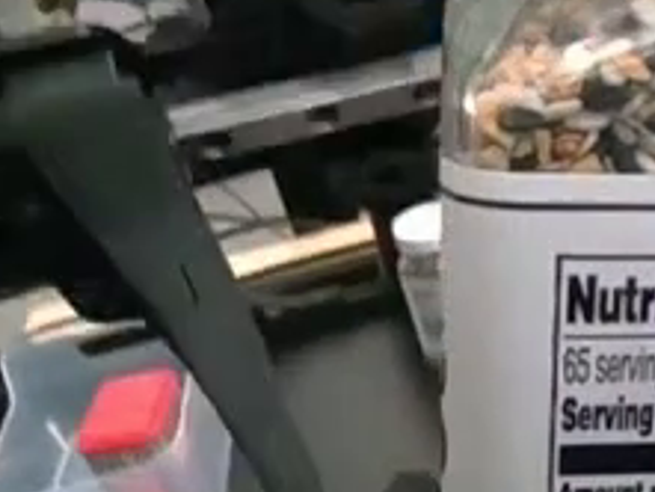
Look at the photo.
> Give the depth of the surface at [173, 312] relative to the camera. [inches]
Close to 6.2 in.
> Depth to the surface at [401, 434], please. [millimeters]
Somewhere near 636 mm.
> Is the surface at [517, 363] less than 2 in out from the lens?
No.
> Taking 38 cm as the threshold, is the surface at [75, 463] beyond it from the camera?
Yes.
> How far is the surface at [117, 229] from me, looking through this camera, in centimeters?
The depth is 16.0 cm.
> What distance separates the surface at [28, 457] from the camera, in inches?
Somewhere near 27.1 in.
